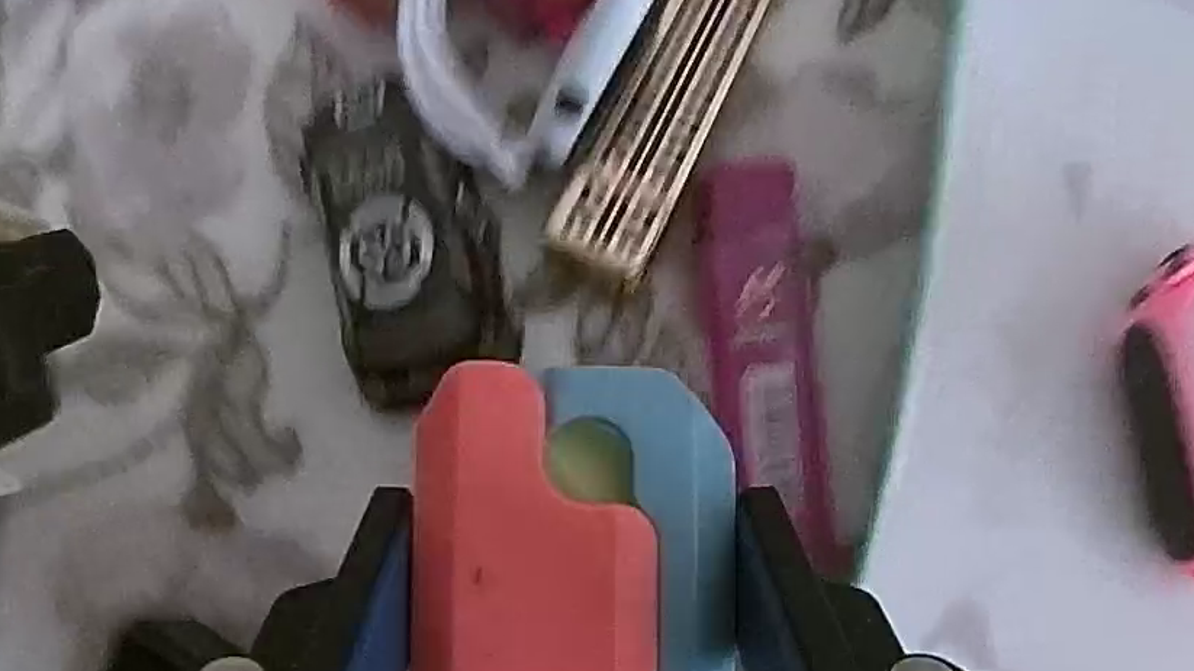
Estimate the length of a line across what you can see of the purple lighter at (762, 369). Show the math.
Actual size ≈ 1.9 cm
Edges: (712, 375), (816, 363)
Size in the image = √((816 − 712)² + (375 − 363)²) = 105 px
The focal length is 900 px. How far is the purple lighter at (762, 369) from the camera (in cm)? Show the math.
Distance from the camera = focal length × actual size ÷ size in the image = 900 × 1.9 ÷ 105 = 16.3 cm
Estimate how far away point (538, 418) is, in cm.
11.0
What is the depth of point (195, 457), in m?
0.18
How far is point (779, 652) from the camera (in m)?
0.09
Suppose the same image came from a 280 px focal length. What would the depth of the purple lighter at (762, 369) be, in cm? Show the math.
Distance from the camera = focal length × actual size ÷ size in the image = 280 × 1.9 ÷ 105 = 5.1 cm
